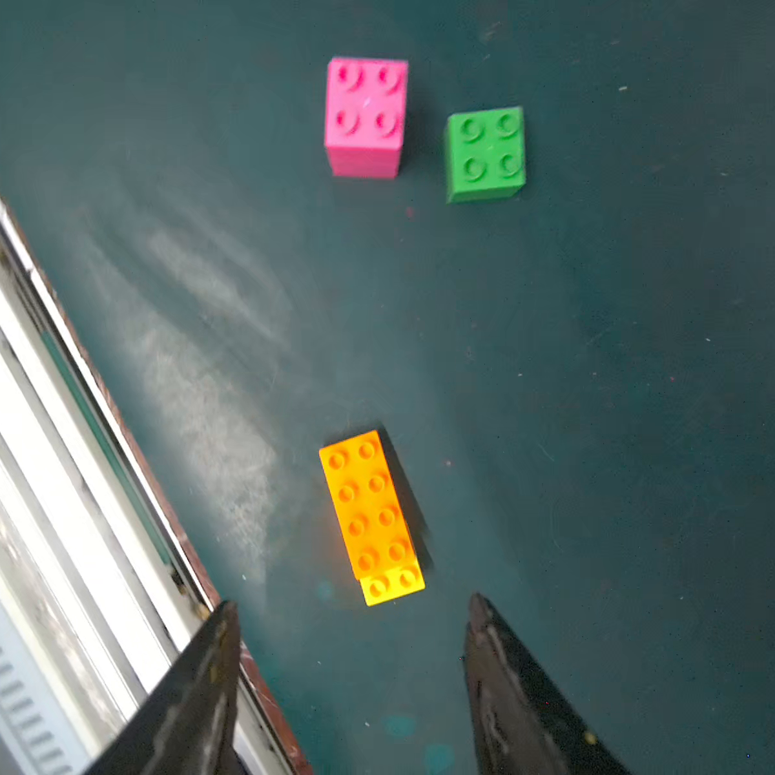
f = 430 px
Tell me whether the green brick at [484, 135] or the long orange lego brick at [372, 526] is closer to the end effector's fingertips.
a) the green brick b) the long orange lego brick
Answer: b
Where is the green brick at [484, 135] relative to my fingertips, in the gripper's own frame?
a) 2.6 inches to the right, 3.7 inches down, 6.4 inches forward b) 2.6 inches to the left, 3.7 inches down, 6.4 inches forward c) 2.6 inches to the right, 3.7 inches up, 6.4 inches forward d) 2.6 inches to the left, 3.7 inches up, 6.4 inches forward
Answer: c
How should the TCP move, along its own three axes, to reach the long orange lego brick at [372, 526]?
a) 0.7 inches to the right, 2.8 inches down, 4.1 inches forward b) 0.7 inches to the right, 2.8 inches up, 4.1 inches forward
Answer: a
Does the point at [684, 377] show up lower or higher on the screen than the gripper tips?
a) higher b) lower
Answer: a
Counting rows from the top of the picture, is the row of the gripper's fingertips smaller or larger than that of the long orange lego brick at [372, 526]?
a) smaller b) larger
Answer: b
